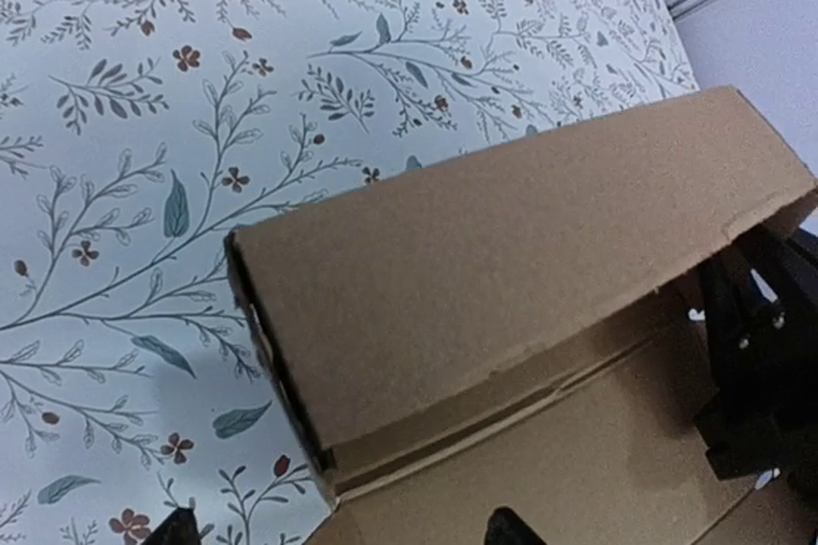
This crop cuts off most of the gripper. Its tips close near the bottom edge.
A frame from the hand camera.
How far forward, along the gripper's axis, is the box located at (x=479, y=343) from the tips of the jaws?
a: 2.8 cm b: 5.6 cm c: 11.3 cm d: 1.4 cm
d: 1.4 cm
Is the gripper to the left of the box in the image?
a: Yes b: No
a: Yes
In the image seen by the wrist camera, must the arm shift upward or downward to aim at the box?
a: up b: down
a: up
